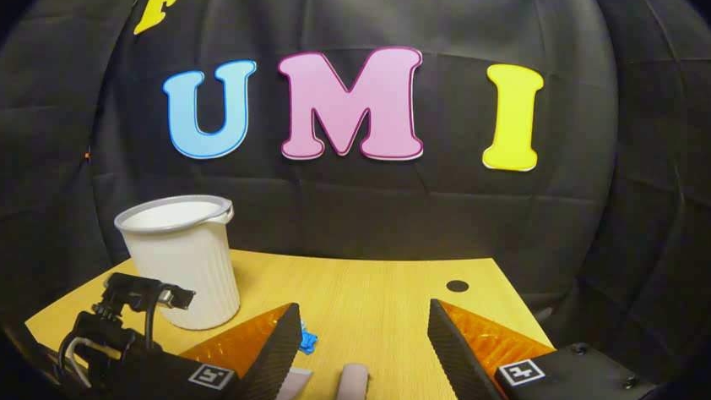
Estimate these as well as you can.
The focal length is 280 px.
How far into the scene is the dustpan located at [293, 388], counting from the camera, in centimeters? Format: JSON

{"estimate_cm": 29.2}

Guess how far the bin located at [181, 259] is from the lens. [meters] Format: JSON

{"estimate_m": 0.353}

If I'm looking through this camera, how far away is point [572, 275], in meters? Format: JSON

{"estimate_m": 0.679}

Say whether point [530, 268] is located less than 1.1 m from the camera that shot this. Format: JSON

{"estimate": true}

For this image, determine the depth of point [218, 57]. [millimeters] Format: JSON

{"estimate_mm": 586}

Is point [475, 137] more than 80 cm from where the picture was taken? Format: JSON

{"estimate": false}

